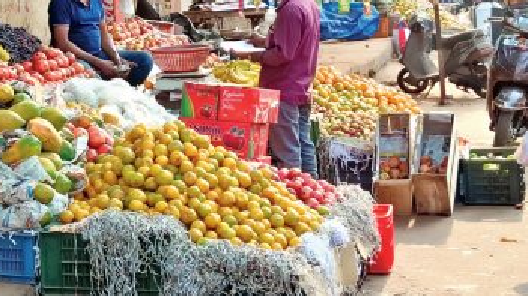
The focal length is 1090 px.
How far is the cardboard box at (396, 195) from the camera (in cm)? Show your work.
Edges: (373, 195), (413, 195)
True size ≈ 28.8 cm
Size in pixels = 413 - 373 = 40 px
Distance = focal length · true size / size in pixels = 1090 · 28.8 / 40 = 784.8 cm
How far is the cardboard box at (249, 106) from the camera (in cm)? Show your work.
Edges: (219, 102), (278, 107)
True size ≈ 37.2 cm
Size in pixels = √((278 - 219)² + (107 - 102)²) = 59 px
Distance = focal length · true size / size in pixels = 1090 · 37.2 / 59 = 687.3 cm
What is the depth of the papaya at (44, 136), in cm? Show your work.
Edges: (32, 118), (58, 152)
True size ≈ 22.4 cm
Size in pixels = √((58 - 32)² + (152 - 118)²) = 43 px
Distance = focal length · true size / size in pixels = 1090 · 22.4 / 43 = 567.8 cm
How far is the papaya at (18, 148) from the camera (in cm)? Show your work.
Edges: (0, 158), (40, 141)
True size ≈ 21.9 cm
Size in pixels = √((40 - 0)² + (158 - 141)²) = 43 px
Distance = focal length · true size / size in pixels = 1090 · 21.9 / 43 = 555.1 cm
